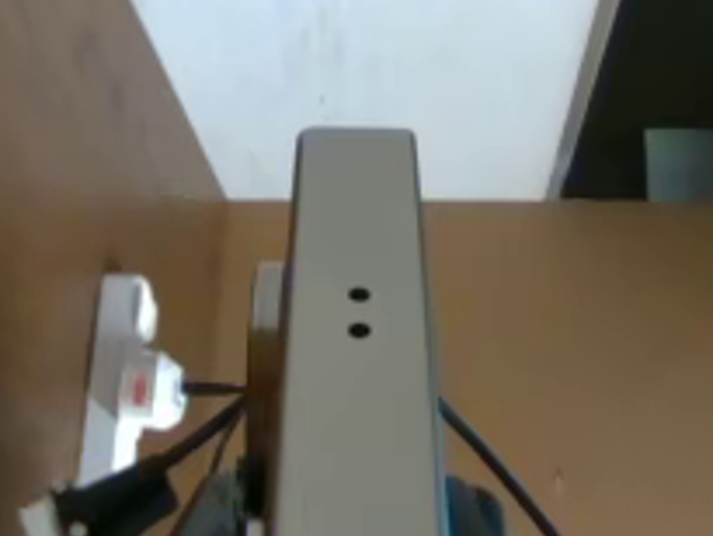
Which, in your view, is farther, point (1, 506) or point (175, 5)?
point (175, 5)

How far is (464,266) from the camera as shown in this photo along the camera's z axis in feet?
4.007

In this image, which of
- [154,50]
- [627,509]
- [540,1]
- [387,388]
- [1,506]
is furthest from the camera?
[627,509]

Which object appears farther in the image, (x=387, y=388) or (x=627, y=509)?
(x=627, y=509)

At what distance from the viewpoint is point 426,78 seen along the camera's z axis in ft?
3.249

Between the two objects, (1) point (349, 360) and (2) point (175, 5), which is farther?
(2) point (175, 5)

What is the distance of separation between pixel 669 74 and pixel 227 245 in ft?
1.689

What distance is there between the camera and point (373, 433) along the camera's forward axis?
89 millimetres

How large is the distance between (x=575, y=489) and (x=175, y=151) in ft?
1.646

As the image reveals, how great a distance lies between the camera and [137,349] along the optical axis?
810 mm

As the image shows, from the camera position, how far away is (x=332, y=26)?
0.900 m

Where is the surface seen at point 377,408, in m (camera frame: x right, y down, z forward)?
(0.002, 0.011, 0.091)

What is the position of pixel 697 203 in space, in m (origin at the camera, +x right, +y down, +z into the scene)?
(0.372, -0.071, 1.231)

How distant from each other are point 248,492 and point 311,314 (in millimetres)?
16

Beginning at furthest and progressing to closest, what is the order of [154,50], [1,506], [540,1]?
[154,50], [540,1], [1,506]

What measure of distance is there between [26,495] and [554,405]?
2.013ft

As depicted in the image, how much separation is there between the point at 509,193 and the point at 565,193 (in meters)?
0.061

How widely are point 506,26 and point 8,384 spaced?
47.7cm

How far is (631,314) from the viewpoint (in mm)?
1185

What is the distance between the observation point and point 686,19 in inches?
39.05

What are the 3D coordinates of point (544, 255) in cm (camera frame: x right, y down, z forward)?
(20.2, -1.5, 122.0)

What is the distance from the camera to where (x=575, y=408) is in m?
1.152

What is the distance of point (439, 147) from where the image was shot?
1.141 meters
